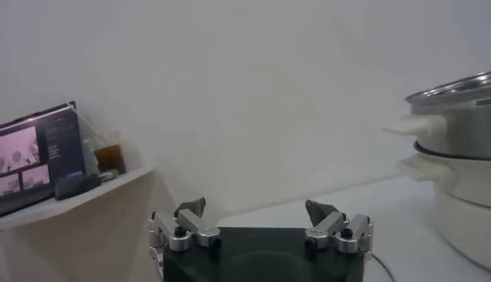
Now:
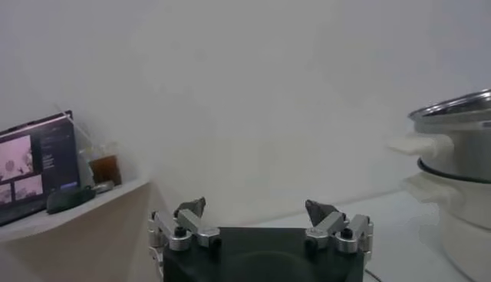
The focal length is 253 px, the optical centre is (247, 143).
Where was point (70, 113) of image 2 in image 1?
[73, 103]
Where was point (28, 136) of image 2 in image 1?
[33, 127]
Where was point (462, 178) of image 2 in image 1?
[455, 156]
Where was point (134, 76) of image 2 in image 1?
[136, 66]
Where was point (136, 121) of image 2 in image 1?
[138, 110]
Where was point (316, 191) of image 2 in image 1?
[316, 177]
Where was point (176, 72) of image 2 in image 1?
[177, 61]
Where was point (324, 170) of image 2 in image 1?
[325, 156]
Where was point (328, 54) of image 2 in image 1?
[328, 41]
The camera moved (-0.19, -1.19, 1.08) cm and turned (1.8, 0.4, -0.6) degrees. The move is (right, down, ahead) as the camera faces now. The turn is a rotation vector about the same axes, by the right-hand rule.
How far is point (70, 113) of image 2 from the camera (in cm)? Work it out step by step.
Same point in image 1: (73, 103)
Lens distortion: small
With the camera's turn undone = (73, 103) rotated by (-1.8, -0.4, 0.6) degrees = (72, 109)
Shift in y = 109 - 113 = -4 px, too small to triangulate
Depth by eye ≈ 74.6 cm
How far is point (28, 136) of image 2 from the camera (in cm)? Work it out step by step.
Same point in image 1: (33, 127)
Lens distortion: small
With the camera's turn undone = (33, 127) rotated by (-1.8, -0.4, 0.6) degrees = (30, 133)
Shift in y = 133 - 136 = -3 px, too small to triangulate
Depth by eye ≈ 76.3 cm
